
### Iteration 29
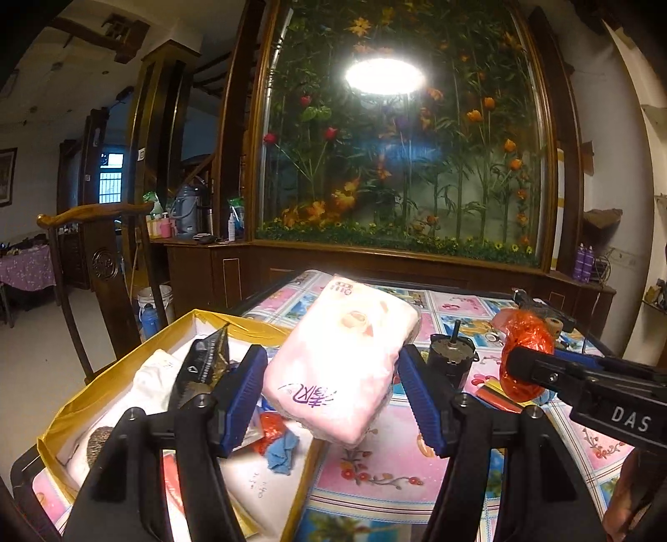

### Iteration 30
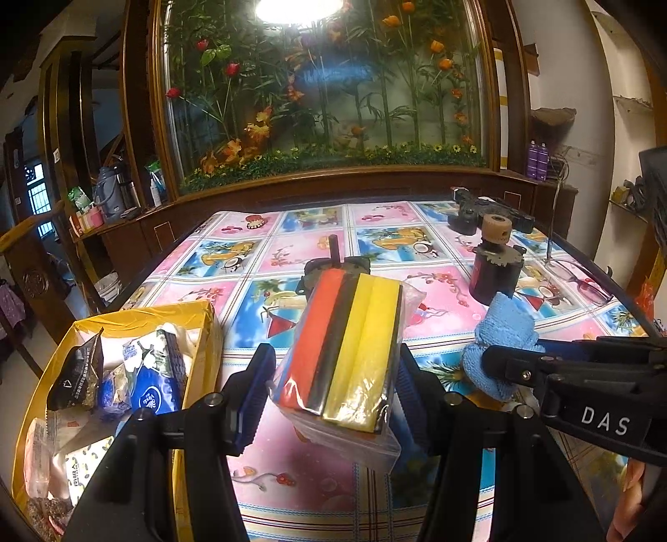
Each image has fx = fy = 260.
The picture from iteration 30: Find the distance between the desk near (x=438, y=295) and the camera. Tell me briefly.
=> 274 mm.
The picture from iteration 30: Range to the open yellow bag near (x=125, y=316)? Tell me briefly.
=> I'd say 224 mm.
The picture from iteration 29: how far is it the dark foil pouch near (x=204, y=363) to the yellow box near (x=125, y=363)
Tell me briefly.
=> Looks like 113 mm.
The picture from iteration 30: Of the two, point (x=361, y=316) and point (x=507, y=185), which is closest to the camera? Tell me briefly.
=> Going with point (x=361, y=316).
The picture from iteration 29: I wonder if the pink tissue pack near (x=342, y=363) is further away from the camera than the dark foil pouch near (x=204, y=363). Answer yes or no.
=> no
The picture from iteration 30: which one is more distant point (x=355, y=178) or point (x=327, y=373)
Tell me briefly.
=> Point (x=355, y=178) is further.
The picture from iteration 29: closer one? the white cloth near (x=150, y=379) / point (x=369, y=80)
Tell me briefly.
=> I'd say the white cloth near (x=150, y=379).
